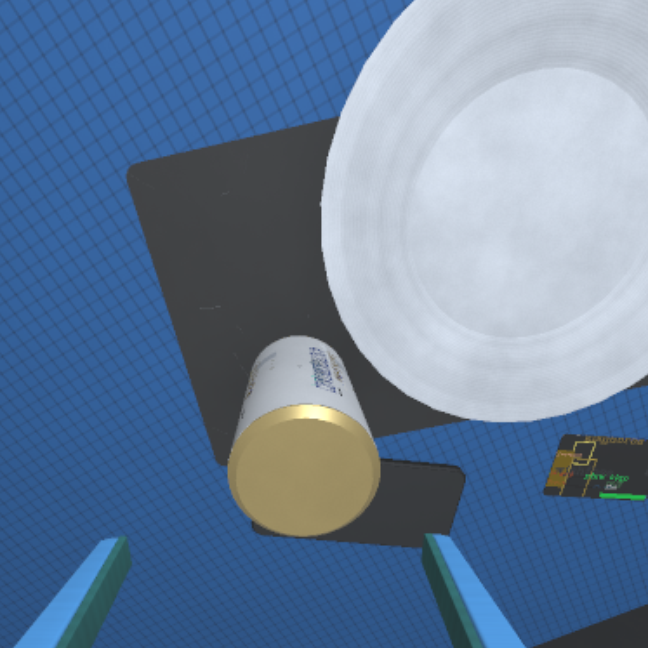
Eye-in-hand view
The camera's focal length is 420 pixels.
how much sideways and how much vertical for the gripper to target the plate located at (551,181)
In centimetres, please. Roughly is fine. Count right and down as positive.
[15, -10]
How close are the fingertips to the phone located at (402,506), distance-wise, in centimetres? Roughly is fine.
24
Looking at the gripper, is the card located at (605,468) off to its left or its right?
right
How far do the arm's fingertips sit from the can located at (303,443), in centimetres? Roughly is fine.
7
